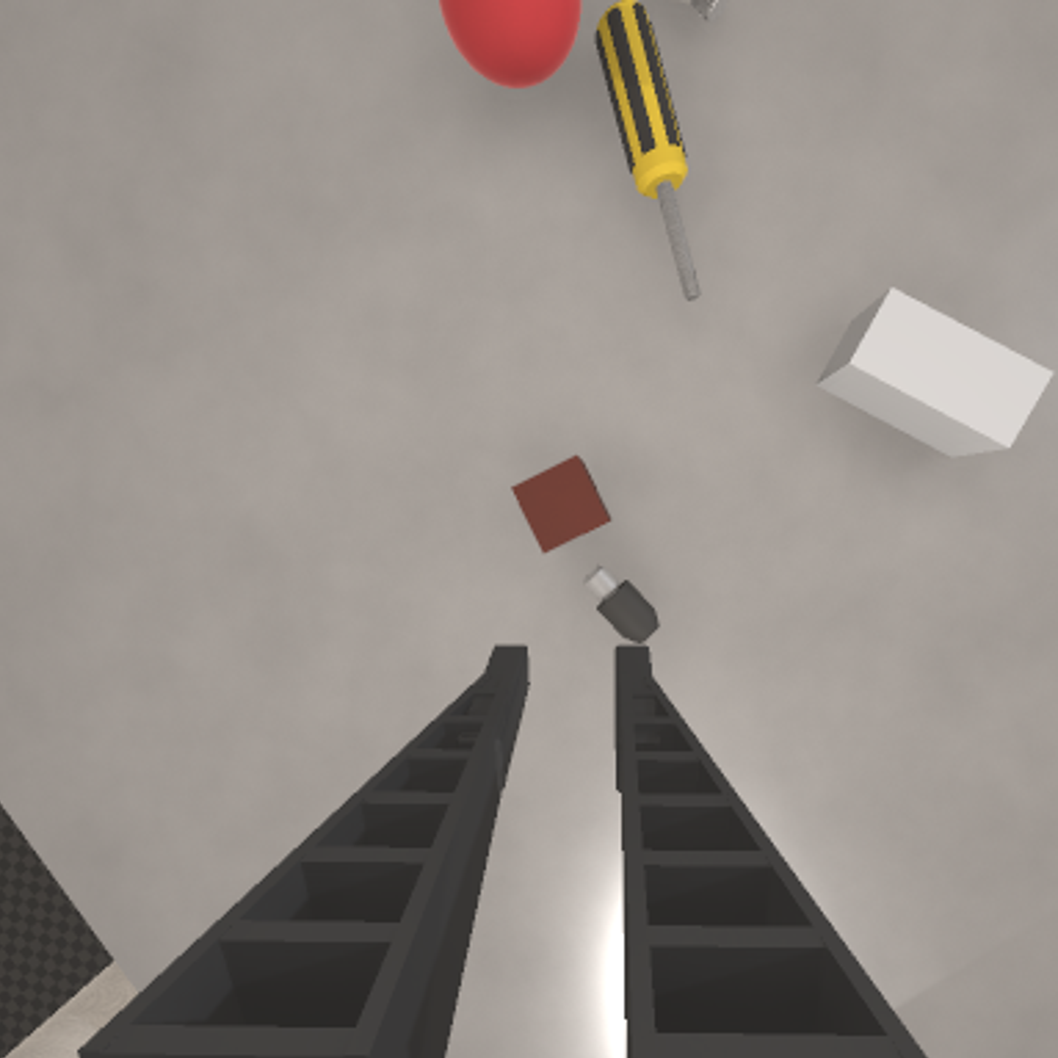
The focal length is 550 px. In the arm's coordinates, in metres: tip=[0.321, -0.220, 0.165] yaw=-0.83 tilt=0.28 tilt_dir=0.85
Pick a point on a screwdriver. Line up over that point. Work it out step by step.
Screwdriver: at (647, 120)
Going straight down, the gripper lands at: (597, 594)
Gap right in the image ~ 0.022 m
Gap up in the image ~ 0.203 m
Image right, in the arm's axes = (cos(yaw), sin(yaw)) = (cos(-0.83), sin(-0.83)) = (0.675, -0.738)
Image up, in the arm's axes = (-sin(yaw), cos(yaw)) = (0.738, 0.675)
Move = gap right * image right + gap up * image up = 0.022 * (0.675, -0.738) + 0.203 * (0.738, 0.675) = (0.165, 0.121) m
Goal = tip + move = (0.321, -0.220) + (0.165, 0.121) = (0.486, -0.099) m
Distance to move = sqrt(0.165**2 + 0.121**2) = 0.205 m
Lined up already (within 0.02 m)? 0.205 >= 0.02, so no
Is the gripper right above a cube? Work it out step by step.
Cube: at (562, 504)
Going straight down, the gripper lands at: (597, 594)
Gap right in the image ~ -0.015 m
Gap up in the image ~ 0.042 m
Image right, in the arm's axes = (cos(yaw), sin(yaw)) = (cos(-0.83), sin(-0.83)) = (0.675, -0.738)
Image up, in the arm's axes = (-sin(yaw), cos(yaw)) = (0.738, 0.675)
Move = gap right * image right + gap up * image up = -0.015 * (0.675, -0.738) + 0.042 * (0.738, 0.675) = (0.021, 0.039) m
Goal = tip + move = (0.321, -0.220) + (0.021, 0.039) = (0.342, -0.181) m
Distance to move = sqrt(0.021**2 + 0.039**2) = 0.044 m
Lined up (within 0.02 m)? 0.044 >= 0.02, so no
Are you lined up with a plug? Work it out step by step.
Plug: at (622, 606)
Going straight down, the gripper lands at: (597, 594)
Gap right in the image ~ 0.011 m
Gap up in the image ~ -0.004 m
Image right, in the arm's axes = (cos(yaw), sin(yaw)) = (cos(-0.83), sin(-0.83)) = (0.675, -0.738)
Image up, in the arm's axes = (-sin(yaw), cos(yaw)) = (0.738, 0.675)
Move = gap right * image right + gap up * image up = 0.011 * (0.675, -0.738) + (-0.004) * (0.738, 0.675) = (0.004, -0.011) m
Goal = tip + move = (0.321, -0.220) + (0.004, -0.011) = (0.325, -0.231) m
Distance to move = sqrt(0.004**2 + (-0.011)**2) = 0.012 m
Lined up (within 0.02 m)? 0.012 < 0.02, so yes
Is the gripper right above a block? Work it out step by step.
Block: at (935, 377)
Going straight down, the gripper lands at: (597, 594)
Gap right in the image ~ 0.135 m
Gap up in the image ~ 0.092 m
Image right, in the arm's axes = (cos(yaw), sin(yaw)) = (cos(-0.83), sin(-0.83)) = (0.675, -0.738)
Image up, in the arm's axes = (-sin(yaw), cos(yaw)) = (0.738, 0.675)
Move = gap right * image right + gap up * image up = 0.135 * (0.675, -0.738) + 0.092 * (0.738, 0.675) = (0.159, -0.038) m
Goal = tip + move = (0.321, -0.220) + (0.159, -0.038) = (0.480, -0.258) m
Distance to move = sqrt(0.159**2 + (-0.038)**2) = 0.163 m
Lined up (within 0.02 m)? 0.163 >= 0.02, so no
